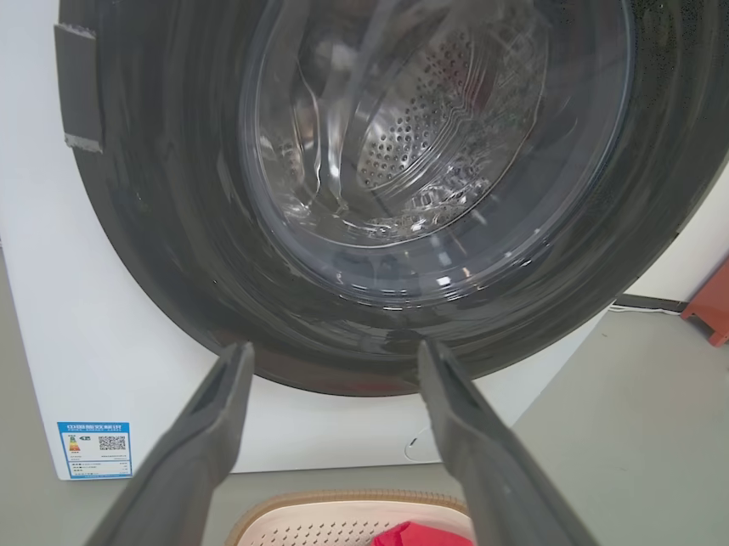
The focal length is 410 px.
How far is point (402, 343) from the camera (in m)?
0.395
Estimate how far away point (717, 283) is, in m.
1.141
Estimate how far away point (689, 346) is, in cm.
109.2
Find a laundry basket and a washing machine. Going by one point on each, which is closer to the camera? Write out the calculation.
Laundry basket: at (303, 527), depth ≈ 42.3 cm
Washing machine: at (326, 179), depth ≈ 34.0 cm
Depths: 34.0 < 42.3
Closer to the camera: washing machine
